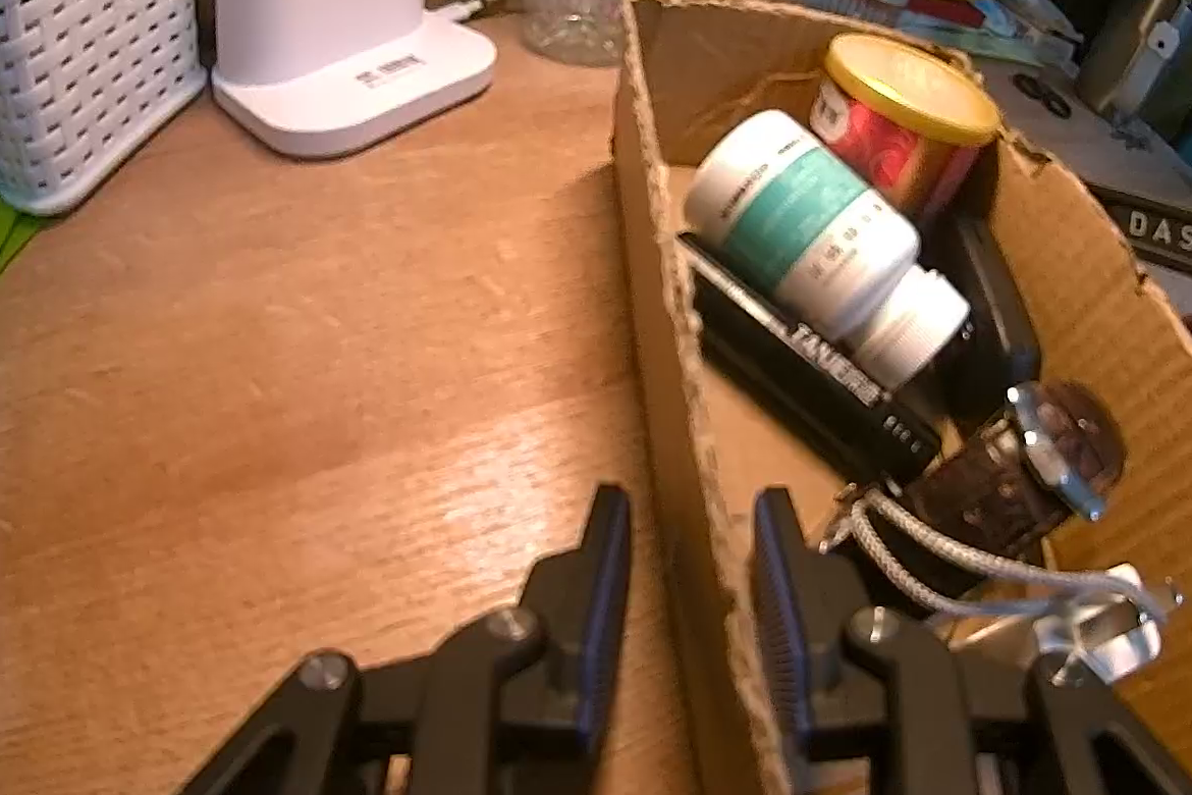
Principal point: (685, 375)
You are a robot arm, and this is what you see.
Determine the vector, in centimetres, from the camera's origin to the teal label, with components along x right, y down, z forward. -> (2.5, -3.3, 14.7)
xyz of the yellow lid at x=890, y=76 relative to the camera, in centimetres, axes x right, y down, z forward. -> (5.9, -7.8, 15.9)
